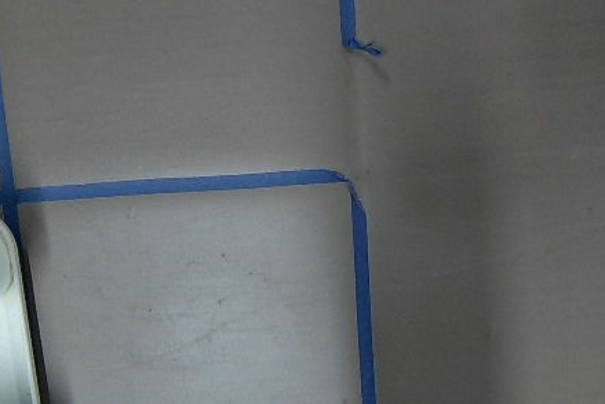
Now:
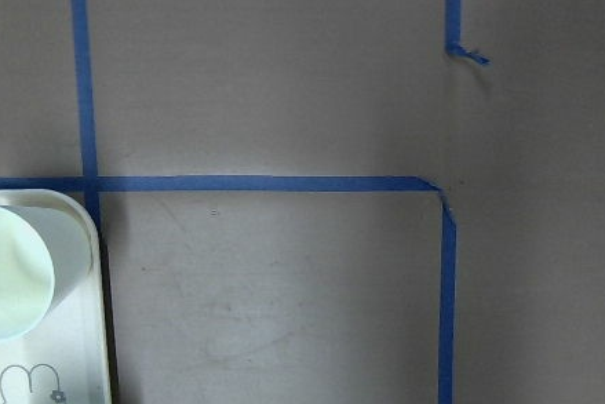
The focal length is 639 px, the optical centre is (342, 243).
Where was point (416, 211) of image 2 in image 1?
[326, 203]
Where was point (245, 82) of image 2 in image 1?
[150, 87]
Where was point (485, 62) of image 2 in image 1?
[379, 54]
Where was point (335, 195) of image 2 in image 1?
[245, 192]
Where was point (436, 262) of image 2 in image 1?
[349, 252]
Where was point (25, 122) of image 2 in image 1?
out of view
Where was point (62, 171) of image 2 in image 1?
out of view
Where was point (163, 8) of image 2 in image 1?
[65, 22]
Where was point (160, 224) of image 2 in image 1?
[78, 230]
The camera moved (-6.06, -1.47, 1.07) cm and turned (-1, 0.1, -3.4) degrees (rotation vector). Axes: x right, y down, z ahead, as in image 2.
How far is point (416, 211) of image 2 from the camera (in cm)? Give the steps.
In image 1: (326, 203)
Lens distortion: small
Corrected for the turn = (326, 203) rotated by (1, -0.1, 3.4) degrees = (328, 191)
Shift in x = 328 - 416 = -88 px
Pixels from centre = 328 - 342 = -14 px
Depth = (focal length * move right - pixels from centre * move ahead) / shift = (639 * (-6.06) - (-14) * 1.07) / (-88) = (-3872.34 - (-14.98)) / (-88) = -3857.36 / (-88) = 43.8 cm
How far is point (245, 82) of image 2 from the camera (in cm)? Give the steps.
In image 1: (150, 87)
Lens distortion: small
Corrected for the turn = (150, 87) rotated by (1, -0.1, 3.4) degrees = (158, 64)
Shift in x = 158 - 245 = -87 px
Pixels from centre = 158 - 342 = -184 px
Depth = (focal length * move right - pixels from centre * move ahead) / shift = (639 * (-6.06) - (-184) * 1.07) / (-87) = (-3872.34 - (-196.88)) / (-87) = -3675.46 / (-87) = 42.2 cm
